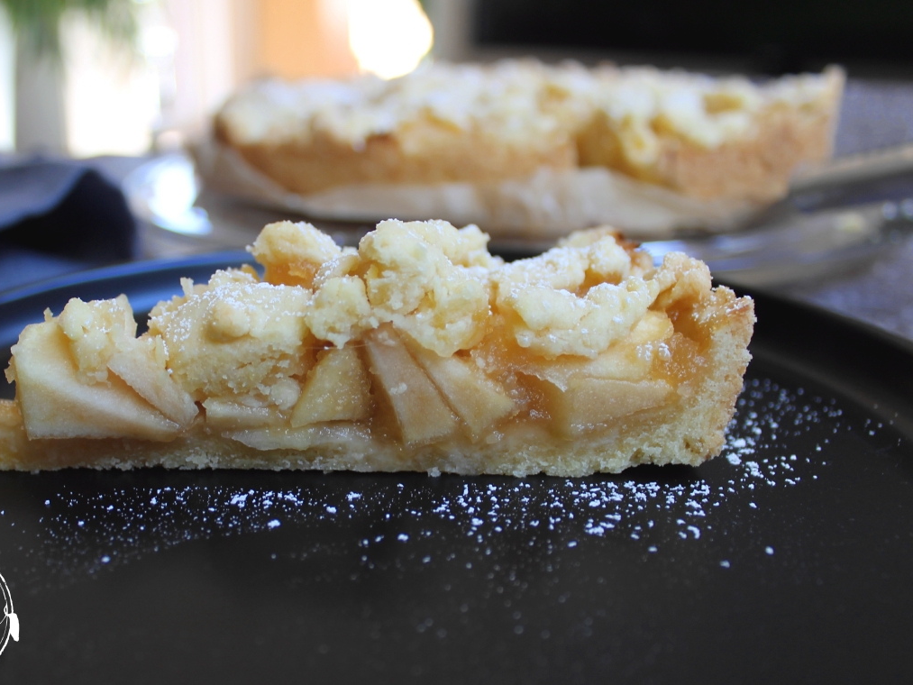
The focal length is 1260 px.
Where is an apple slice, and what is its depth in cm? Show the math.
Pixel: (76, 397)
Opposite edges: (13, 358), (167, 440)
Span in the image = √((167 - 13)² + (440 - 358)²) = 174 px
Physical span ≈ 2.6 cm
Depth = focal length × physical span / span in the image = 1260 × 2.6 / 174 = 18.8 cm
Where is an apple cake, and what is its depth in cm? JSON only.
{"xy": [379, 363], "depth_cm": 19.2}
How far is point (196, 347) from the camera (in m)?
0.193
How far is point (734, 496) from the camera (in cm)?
19.0
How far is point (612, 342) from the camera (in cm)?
19.3
